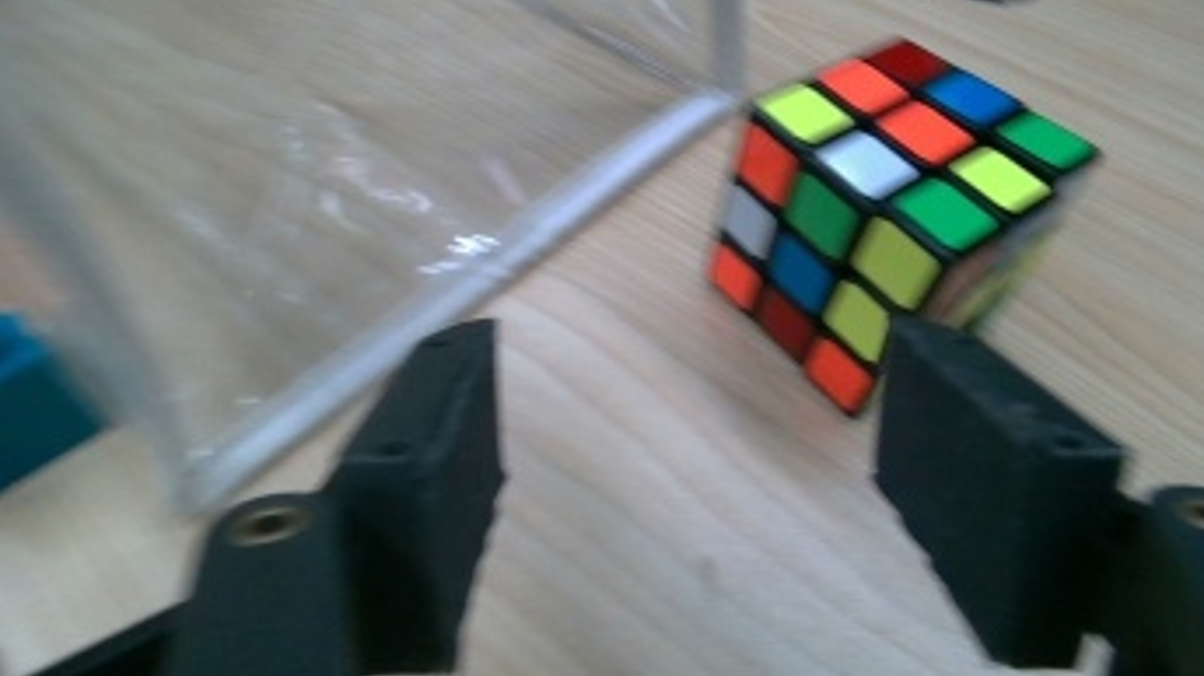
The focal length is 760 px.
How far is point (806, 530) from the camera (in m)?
0.164
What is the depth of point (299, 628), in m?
0.054
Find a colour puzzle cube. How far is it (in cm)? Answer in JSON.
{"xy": [908, 176], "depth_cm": 15.3}
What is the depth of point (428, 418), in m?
0.077
